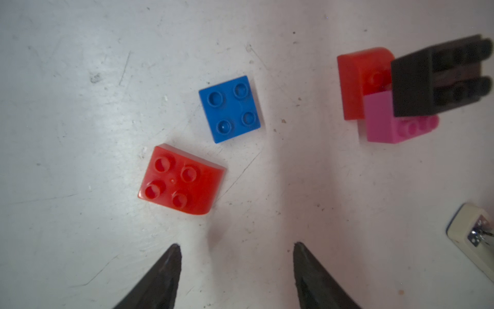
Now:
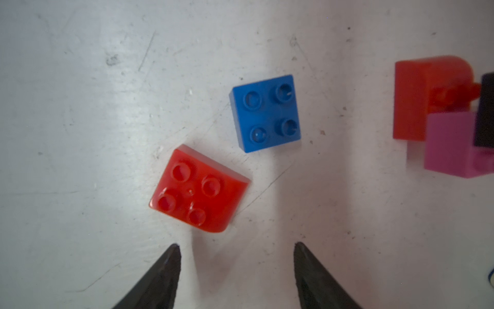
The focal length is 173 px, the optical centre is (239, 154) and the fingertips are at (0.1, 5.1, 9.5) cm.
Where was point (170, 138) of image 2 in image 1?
[152, 139]
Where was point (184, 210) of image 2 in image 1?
[168, 197]
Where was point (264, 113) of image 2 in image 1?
[226, 109]
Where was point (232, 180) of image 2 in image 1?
[208, 168]
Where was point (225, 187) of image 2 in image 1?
[201, 173]
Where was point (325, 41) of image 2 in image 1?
[275, 45]
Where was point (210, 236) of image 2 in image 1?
[195, 221]
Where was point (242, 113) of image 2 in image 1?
[208, 111]
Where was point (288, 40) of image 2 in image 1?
[244, 47]
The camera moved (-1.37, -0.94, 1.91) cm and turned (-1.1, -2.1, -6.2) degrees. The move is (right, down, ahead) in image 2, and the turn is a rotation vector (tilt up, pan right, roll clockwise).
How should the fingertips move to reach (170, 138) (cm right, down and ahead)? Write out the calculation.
In image 1: (152, 139)
Lens distortion: small
Corrected for the turn = (152, 139) rotated by (1.1, 2.1, 6.2) degrees = (162, 127)
Disparity in y = 127 - 138 = -11 px
Pixels from centre = 127 - 154 = -27 px
Depth = (focal length × move down - pixels from centre × move ahead) / disparity = (173 × (-0.94) - (-27) × 1.91) / (-11) = (-162.62 - (-51.57)) / (-11) = -111.05 / (-11) = 10.1 cm
Right of the camera = (x - centre x) × depth / focal length = (170 - 239) × 10.1 / 173 = -4.0 cm
Down from the camera = (y - centre y) × depth / focal length = (138 - 154) × 10.1 / 173 = -0.9 cm
Offset = (right, down, depth) - fingertips = (-4.0, -0.9, 10.1) - (0.1, 5.1, 9.5) = (-4.1, -6.0, 0.6) cm
Is that point where the fingertips would close? no
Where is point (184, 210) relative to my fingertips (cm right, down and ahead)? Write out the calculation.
In image 1: (168, 197)
Lens distortion: small
Corrected for the turn = (168, 197) rotated by (1.1, 2.1, 6.2) degrees = (172, 185)
Disparity in y = 185 - 210 = -25 px
Pixels from centre = 185 - 154 = 31 px
Depth = (focal length × move down - pixels from centre × move ahead) / disparity = (173 × (-0.94) - 31 × 1.91) / (-25) = (-162.62 - 59.21) / (-25) = -221.83 / (-25) = 8.9 cm
Right of the camera ≈ -2.8 cm
Down from the camera ≈ 2.7 cm
Offset = (right, down, depth) - fingertips = (-2.8, 2.7, 8.9) - (0.1, 5.1, 9.5) = (-2.9, -2.4, -0.6) cm
Is that point where the fingertips would close? no
